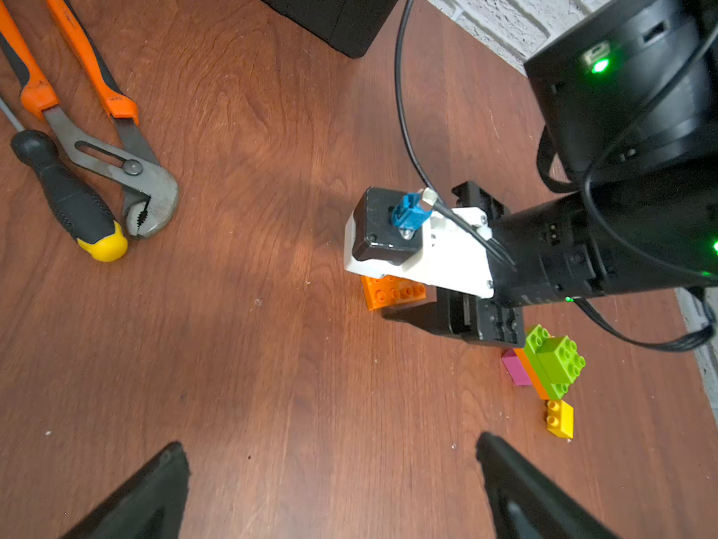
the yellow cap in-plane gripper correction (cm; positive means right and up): [-14.2, +2.0]
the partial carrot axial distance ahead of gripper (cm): 18.1
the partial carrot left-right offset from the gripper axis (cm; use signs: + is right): +22.0
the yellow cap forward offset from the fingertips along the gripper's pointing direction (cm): 11.1
